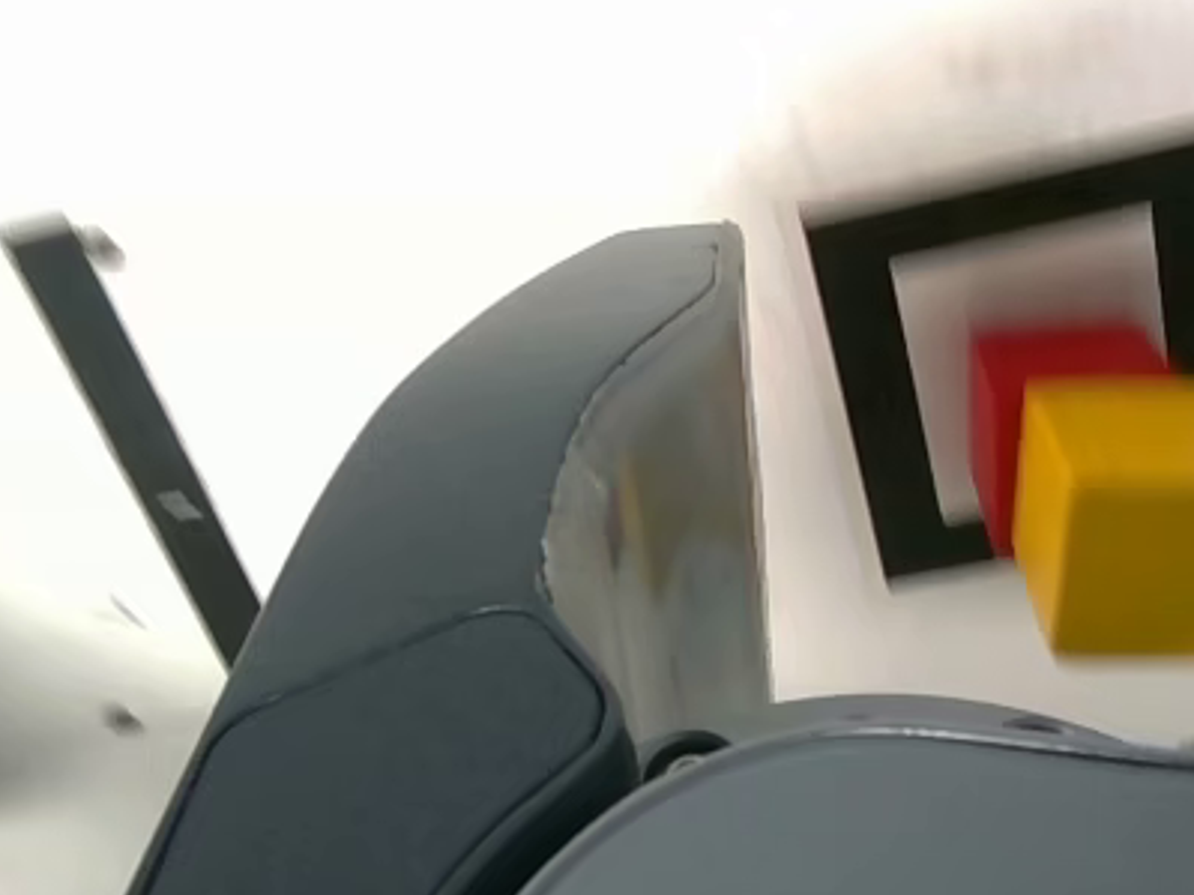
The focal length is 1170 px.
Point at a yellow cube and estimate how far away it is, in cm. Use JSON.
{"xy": [1153, 507], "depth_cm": 21.1}
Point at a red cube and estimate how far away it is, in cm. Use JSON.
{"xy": [1015, 357], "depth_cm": 26.8}
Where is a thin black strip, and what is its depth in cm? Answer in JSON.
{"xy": [52, 261], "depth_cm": 28.4}
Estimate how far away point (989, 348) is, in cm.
27.6
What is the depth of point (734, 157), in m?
0.27
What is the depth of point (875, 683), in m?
0.33
